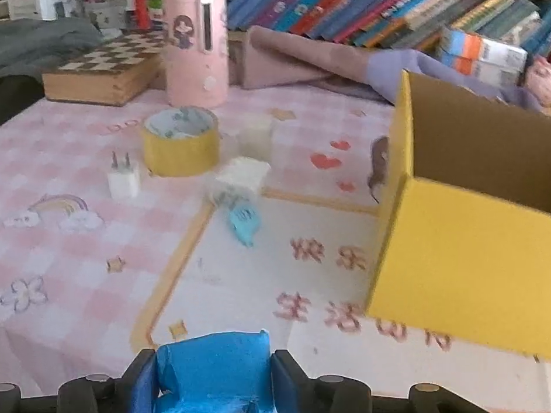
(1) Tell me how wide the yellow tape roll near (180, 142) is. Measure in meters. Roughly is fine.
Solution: 0.08 m.
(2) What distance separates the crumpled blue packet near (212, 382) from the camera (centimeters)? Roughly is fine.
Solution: 13 cm.
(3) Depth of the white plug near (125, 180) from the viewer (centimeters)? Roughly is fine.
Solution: 41 cm.
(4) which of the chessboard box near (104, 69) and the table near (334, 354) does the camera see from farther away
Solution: The chessboard box.
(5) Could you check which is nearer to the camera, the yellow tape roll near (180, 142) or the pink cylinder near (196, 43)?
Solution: The yellow tape roll.
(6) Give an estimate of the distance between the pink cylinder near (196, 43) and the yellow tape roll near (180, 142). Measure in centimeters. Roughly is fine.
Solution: 18 cm.
